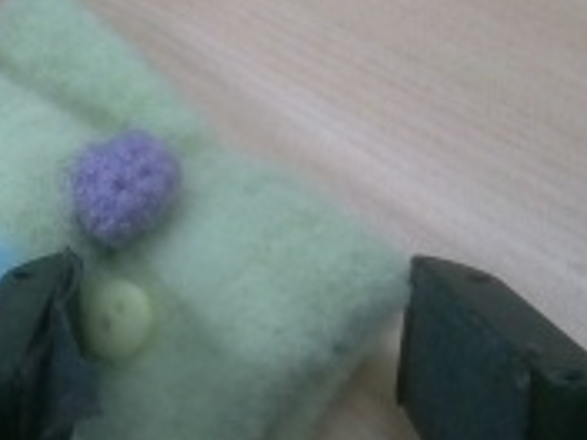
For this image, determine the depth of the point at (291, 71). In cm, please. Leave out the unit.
15.6
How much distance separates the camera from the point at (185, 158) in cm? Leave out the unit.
11.3
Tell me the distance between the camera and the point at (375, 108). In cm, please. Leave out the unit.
14.8
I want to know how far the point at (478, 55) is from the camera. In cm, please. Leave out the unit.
15.0
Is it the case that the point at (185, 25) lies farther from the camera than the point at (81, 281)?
yes
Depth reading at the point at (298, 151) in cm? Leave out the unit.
14.7
